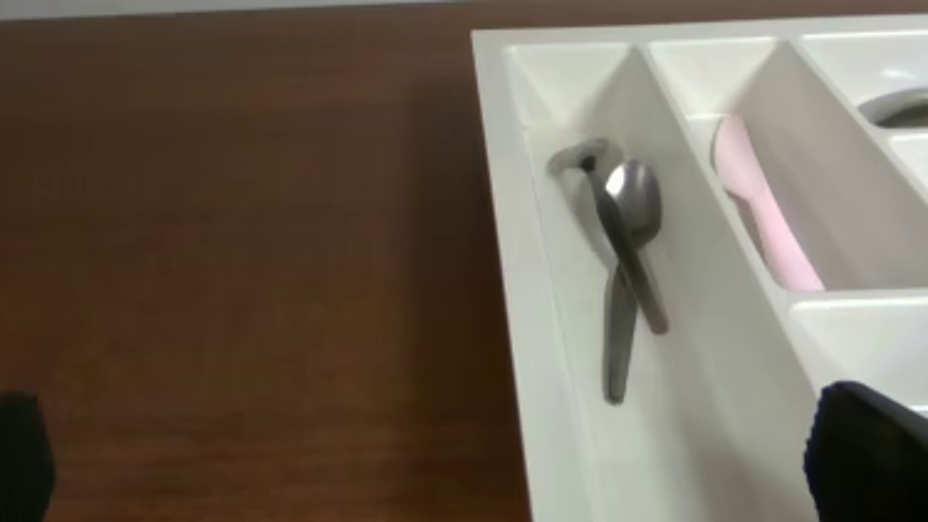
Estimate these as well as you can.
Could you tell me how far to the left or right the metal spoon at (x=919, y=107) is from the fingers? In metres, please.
My estimate is 0.271 metres right.
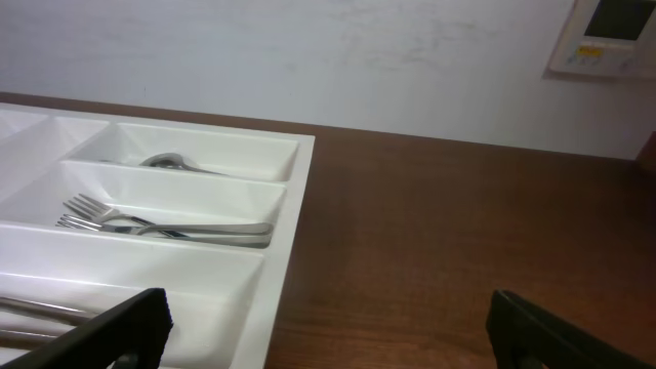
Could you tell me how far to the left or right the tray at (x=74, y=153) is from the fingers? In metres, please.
My estimate is 0.286 metres left.
